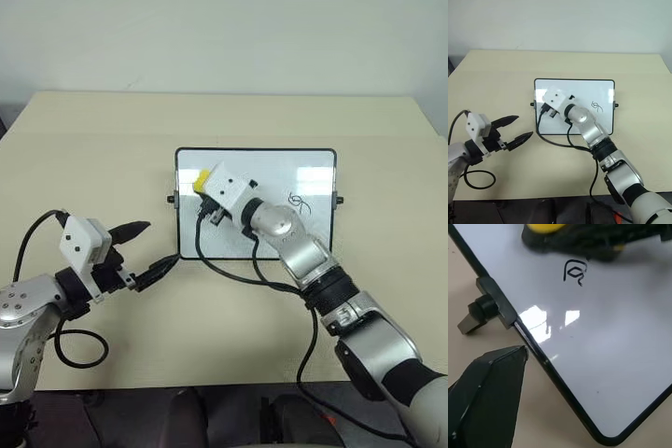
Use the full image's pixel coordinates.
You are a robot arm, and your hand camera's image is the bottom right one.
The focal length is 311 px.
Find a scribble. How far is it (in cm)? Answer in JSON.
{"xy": [576, 271], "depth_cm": 21.0}
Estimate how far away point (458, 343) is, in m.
0.268
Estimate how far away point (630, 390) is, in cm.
20.0
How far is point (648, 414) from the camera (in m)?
0.198
